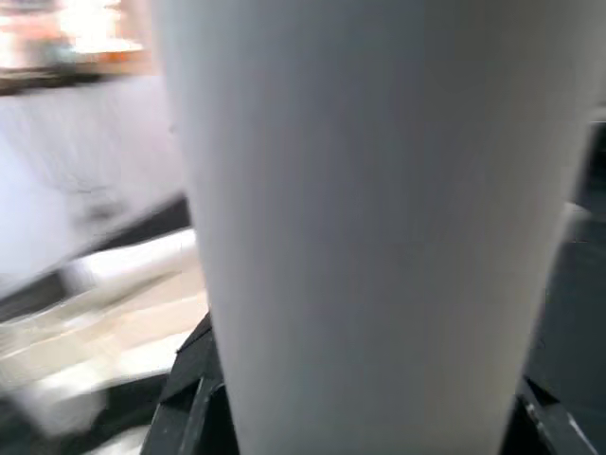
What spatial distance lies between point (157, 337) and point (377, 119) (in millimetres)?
305

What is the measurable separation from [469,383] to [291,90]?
0.047m

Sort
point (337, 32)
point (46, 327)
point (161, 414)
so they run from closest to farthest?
point (337, 32) < point (161, 414) < point (46, 327)

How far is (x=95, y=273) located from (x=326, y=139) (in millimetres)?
327

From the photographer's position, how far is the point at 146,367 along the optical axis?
0.938ft

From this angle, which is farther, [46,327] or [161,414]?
[46,327]

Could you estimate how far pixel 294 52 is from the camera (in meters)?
0.039

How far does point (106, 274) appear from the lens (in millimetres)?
318

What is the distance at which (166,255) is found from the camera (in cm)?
36.9

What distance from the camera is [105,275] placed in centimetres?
31.7

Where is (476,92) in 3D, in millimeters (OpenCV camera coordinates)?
(17, -13, 39)

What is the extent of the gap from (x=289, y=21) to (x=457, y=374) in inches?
1.96

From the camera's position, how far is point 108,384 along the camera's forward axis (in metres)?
0.270

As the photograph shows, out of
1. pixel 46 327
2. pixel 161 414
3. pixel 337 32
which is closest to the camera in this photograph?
pixel 337 32

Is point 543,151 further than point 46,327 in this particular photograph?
No

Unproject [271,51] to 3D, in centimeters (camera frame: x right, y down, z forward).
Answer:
(-0.3, -1.7, 3.9)

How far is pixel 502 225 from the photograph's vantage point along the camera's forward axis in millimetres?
44

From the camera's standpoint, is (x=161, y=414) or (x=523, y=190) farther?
(x=161, y=414)

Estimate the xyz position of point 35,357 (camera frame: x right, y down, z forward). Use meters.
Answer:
(-0.184, 0.093, 0.264)

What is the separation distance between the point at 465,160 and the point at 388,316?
0.021 metres

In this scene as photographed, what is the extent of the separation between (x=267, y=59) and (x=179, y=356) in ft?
0.206

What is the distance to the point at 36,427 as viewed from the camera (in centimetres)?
23.6

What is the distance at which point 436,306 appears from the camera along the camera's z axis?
4.8cm
